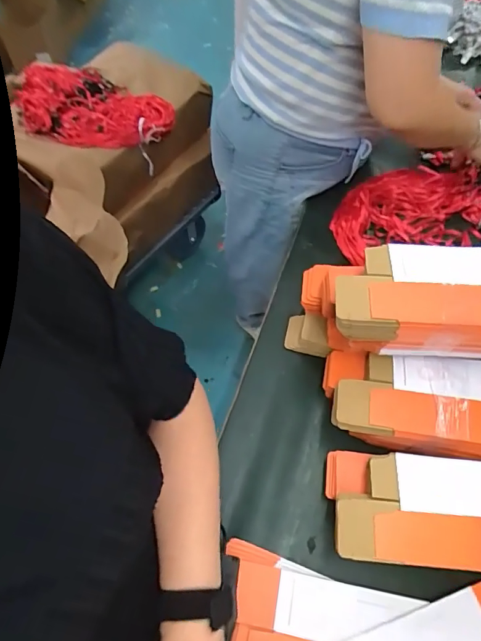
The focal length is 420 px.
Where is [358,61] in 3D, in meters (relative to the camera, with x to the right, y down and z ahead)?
(0.175, -0.385, 0.622)

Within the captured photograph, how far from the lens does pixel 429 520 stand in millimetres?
472

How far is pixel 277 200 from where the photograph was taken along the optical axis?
0.831 m

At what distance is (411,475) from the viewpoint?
0.499 m

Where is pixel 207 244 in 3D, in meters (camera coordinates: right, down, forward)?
(-0.148, -0.339, 1.882)

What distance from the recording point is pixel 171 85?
1.283 meters

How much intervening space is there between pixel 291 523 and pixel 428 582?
17.3 centimetres

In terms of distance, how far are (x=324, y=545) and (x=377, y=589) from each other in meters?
0.076

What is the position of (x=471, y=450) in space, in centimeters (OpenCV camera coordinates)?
(28.5, 16.0, 51.7)

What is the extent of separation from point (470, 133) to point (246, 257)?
0.529 meters

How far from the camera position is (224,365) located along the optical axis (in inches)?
58.26

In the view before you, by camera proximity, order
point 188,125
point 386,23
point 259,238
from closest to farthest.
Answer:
point 386,23
point 259,238
point 188,125

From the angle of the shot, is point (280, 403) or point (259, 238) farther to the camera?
point (259, 238)

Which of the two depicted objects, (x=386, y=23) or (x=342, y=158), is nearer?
(x=386, y=23)

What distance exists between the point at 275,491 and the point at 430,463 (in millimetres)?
204

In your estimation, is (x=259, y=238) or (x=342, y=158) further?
(x=259, y=238)

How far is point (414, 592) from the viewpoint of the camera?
50.1 cm

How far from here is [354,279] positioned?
1.687 feet

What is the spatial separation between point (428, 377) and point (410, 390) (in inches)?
1.24

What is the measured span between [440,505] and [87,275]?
1.494ft

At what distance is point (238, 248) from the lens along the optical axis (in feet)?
3.363

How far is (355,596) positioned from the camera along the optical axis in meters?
0.501

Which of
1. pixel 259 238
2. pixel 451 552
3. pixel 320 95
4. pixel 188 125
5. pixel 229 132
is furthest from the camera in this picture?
pixel 188 125
